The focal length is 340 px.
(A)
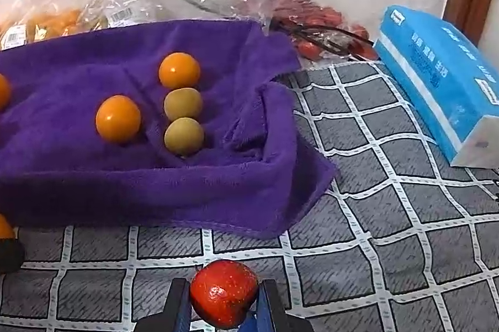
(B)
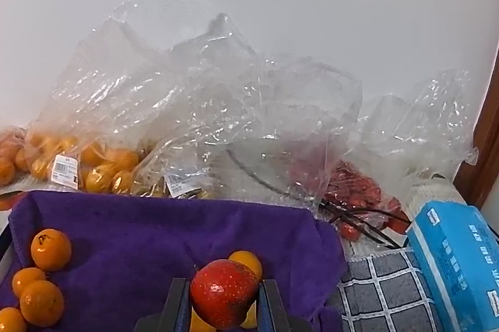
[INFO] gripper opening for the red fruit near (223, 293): 0.8 inches.
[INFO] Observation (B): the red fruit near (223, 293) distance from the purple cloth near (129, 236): 10.5 inches.
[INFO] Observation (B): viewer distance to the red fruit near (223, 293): 4.2 inches.
